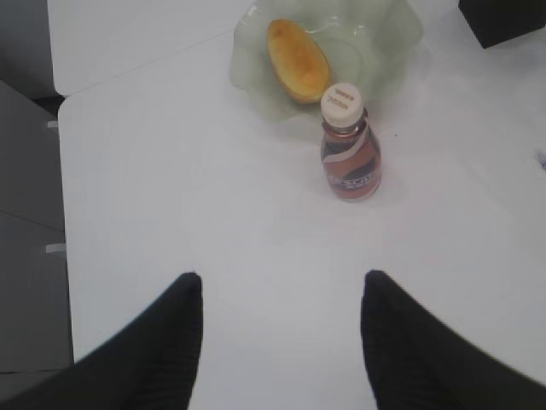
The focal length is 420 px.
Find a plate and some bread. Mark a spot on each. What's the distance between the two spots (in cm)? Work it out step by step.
Plate: pixel (367, 38), depth ≈ 52.6 cm
Bread: pixel (302, 68), depth ≈ 46.5 cm
Difference in the image plane ≈ 10.1 cm
Depth difference = 52.6 - 46.5 = 6.1 cm
Distance = √(difference in the image plane² + depth difference²) = √(10.1² + 6.1²) = 11.8 cm
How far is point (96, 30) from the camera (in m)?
0.657
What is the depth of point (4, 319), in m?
1.049
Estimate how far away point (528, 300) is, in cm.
39.0
